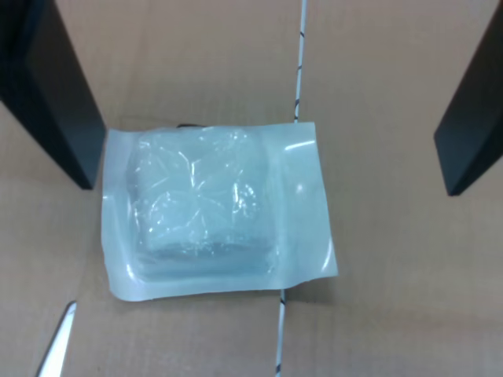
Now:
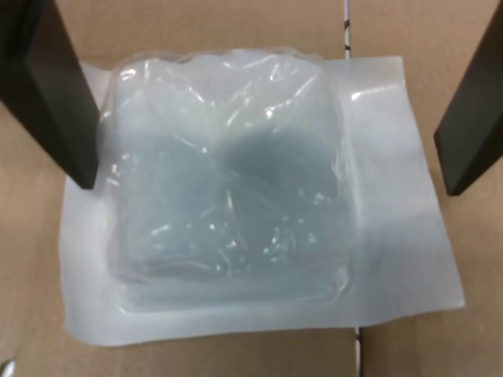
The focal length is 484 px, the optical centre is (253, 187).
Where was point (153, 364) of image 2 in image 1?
[157, 308]
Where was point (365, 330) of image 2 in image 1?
[285, 298]
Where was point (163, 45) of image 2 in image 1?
[175, 110]
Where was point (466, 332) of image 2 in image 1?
[346, 304]
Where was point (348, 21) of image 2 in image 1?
[298, 100]
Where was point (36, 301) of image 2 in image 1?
[89, 268]
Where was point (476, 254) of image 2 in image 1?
[359, 257]
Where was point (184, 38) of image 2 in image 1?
[189, 106]
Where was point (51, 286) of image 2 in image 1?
[99, 260]
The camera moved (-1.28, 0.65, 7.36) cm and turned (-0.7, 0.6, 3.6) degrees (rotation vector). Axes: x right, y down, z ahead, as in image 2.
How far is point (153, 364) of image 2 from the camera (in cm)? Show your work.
In image 1: (157, 308)
Lens distortion: small
With the camera's turn undone = (157, 308) rotated by (0.7, -0.6, -3.6) degrees = (160, 308)
Parallax in y = 308 − 364 = -56 px
Pixels from centre = 308 − 187 = 121 px
Depth = (focal length × move down − pixels from centre × move ahead) / parallax = (484 × 0.65 − 121 × 7.36) / (-56) = (314.6 − 890.56) / (-56) = -575.96 / (-56) = 10.3 cm
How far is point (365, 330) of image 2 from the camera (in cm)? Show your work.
In image 1: (285, 298)
Lens distortion: small
With the camera's turn undone = (285, 298) rotated by (0.7, -0.6, -3.6) degrees = (287, 290)
Parallax in x = 287 − 365 = -78 px
Pixels from centre = 287 − 253 = 34 px
Depth = (focal length × move right − pixels from centre × move ahead) / parallax = (484 × (-1.28) − 34 × 7.36) / (-78) = (-619.52 − 250.24) / (-78) = -869.76 / (-78) = 11.2 cm
